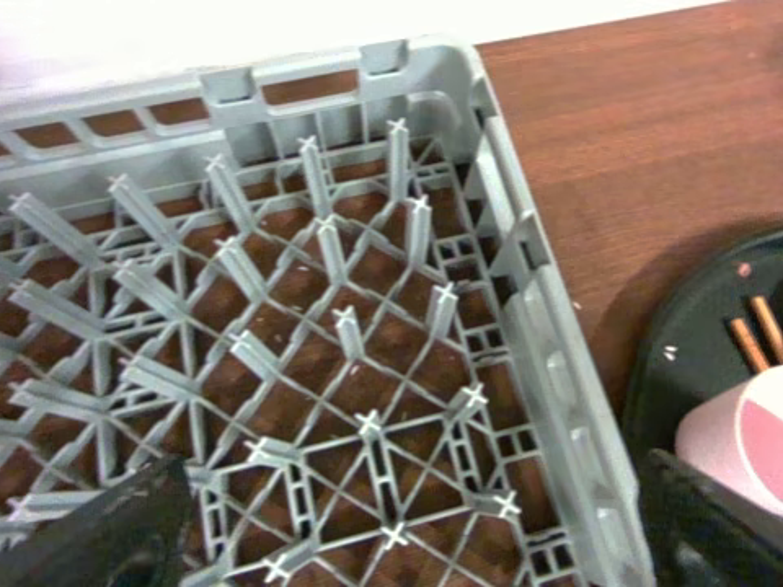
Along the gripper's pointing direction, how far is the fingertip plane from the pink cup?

0.150 meters

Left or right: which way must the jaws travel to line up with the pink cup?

right

